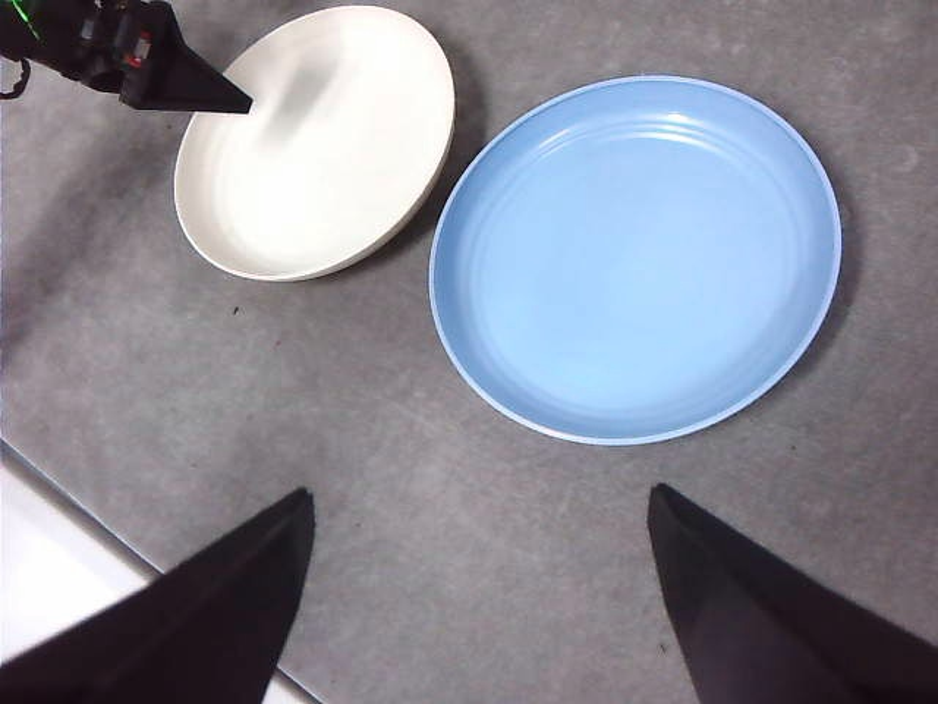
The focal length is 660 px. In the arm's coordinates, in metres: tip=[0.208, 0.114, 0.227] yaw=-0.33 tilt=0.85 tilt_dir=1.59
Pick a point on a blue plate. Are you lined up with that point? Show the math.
Blue plate: at (636, 257)
Where the gripper would land if it went straight down: (641, 587)
Gap right in the picture: about 0.014 m
Gap up in the picture: about 0.160 m
Picture right, in the arm's axes = (cos(yaw), sin(yaw)) = (cos(-0.33), sin(-0.33)) = (0.946, -0.324)
Picture up, in the arm's axes = (-sin(yaw), cos(yaw)) = (0.324, 0.946)
Move = gap right * picture right + gap up * picture up = 0.014 * (0.946, -0.324) + 0.160 * (0.324, 0.946) = (0.065, 0.147) m
Target = tip + move = (0.208, 0.114) + (0.065, 0.147) = (0.273, 0.261) m
Distance to move = sqrt(0.065^2 + 0.147^2) = 0.161 m
Lined up (within 0.02 m)? 0.161 >= 0.02, so no
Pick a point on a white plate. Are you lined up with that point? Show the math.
White plate: at (295, 187)
Where the gripper would land if it went straight down: (641, 587)
Gap right in the picture: about -0.197 m
Gap up in the picture: about 0.249 m
Picture right, in the arm's axes = (cos(yaw), sin(yaw)) = (cos(-0.33), sin(-0.33)) = (0.946, -0.324)
Picture up, in the arm's axes = (-sin(yaw), cos(yaw)) = (0.324, 0.946)
Move = gap right * picture right + gap up * picture up = -0.197 * (0.946, -0.324) + 0.249 * (0.324, 0.946) = (-0.106, 0.299) m
Target = tip + move = (0.208, 0.114) + (-0.106, 0.299) = (0.102, 0.413) m
Distance to move = sqrt((-0.106)^2 + 0.299^2) = 0.317 m
Lined up (within 0.02 m)? 0.317 >= 0.02, so no
